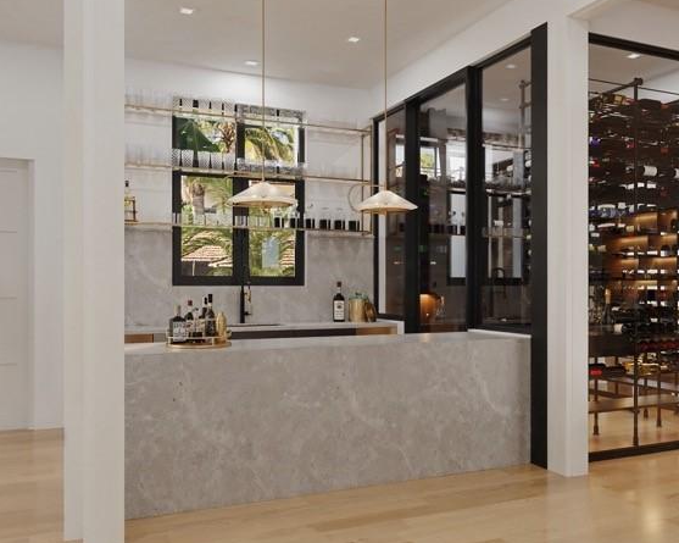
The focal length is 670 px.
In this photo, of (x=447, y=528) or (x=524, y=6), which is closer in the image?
(x=447, y=528)

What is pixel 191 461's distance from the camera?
11.6 ft

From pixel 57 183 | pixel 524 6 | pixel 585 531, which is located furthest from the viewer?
pixel 57 183

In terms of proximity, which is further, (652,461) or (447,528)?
(652,461)

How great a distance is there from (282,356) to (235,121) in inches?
117

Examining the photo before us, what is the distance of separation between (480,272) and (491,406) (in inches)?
44.6

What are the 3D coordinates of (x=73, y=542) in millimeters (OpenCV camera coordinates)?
(-1225, 1248, 3131)

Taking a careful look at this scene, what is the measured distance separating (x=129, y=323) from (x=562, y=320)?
11.3 ft

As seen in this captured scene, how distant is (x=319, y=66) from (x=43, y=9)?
223 centimetres

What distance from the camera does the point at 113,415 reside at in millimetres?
3078

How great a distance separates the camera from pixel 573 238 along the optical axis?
4127 mm

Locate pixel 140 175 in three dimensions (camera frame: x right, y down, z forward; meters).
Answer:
(-1.69, -0.82, 5.75)

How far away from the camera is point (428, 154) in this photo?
5804 millimetres

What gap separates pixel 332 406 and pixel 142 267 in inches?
102

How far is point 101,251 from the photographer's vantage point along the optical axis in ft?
10.0

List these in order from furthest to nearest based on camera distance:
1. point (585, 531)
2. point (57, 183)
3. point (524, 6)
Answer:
point (57, 183) → point (524, 6) → point (585, 531)

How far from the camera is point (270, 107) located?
6221 mm

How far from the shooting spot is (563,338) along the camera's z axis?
162 inches

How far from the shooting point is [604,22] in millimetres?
4398

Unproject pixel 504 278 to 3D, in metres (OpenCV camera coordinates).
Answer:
(1.18, 0.05, 4.79)

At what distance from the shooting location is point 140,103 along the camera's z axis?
5.73m

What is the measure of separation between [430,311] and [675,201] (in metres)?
2.06
